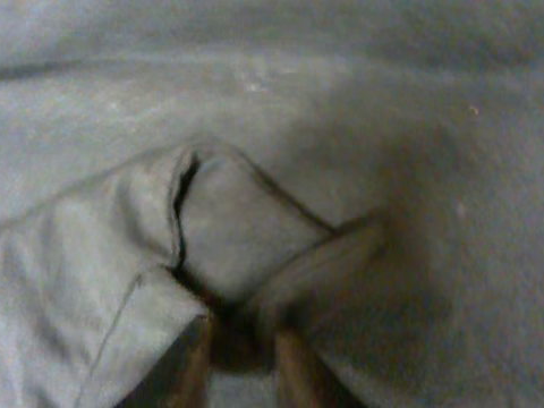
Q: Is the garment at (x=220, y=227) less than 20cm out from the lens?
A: yes
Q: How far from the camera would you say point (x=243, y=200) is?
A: Its depth is about 11.3cm.
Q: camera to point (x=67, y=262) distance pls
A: About 12.9cm.
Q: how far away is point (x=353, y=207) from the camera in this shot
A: Point (x=353, y=207) sits about 10.8cm away.
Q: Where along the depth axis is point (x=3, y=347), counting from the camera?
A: Roughly 13.6cm from the viewpoint.
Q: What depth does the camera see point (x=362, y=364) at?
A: 11.0cm or so.
